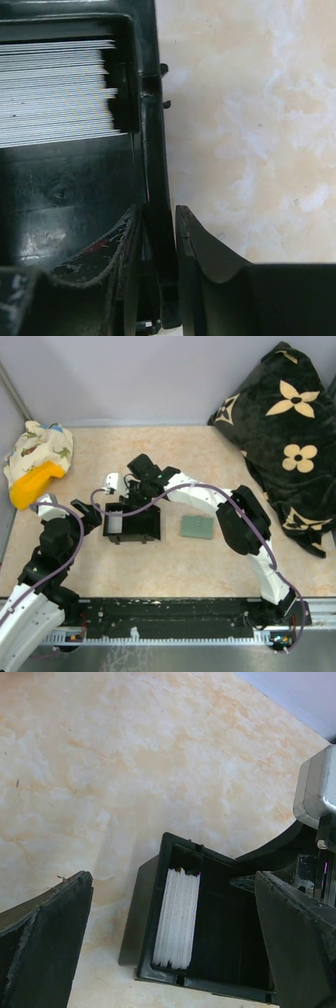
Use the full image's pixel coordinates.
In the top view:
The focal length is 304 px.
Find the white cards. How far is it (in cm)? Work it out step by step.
Pixel: (12, 94)
Endpoints: (3, 45), (10, 146)
Size in the image = sqrt((10 - 3)^2 + (146 - 45)^2) = 101 px
True size: about 4.2 cm
Depth = focal length * true size / size in the image = 304 * 4.2 / 101 = 12.6 cm
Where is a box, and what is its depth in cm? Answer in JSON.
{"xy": [55, 181], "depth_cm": 17.5}
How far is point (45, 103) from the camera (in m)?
0.130
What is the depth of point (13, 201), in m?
0.172
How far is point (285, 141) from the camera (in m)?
0.213
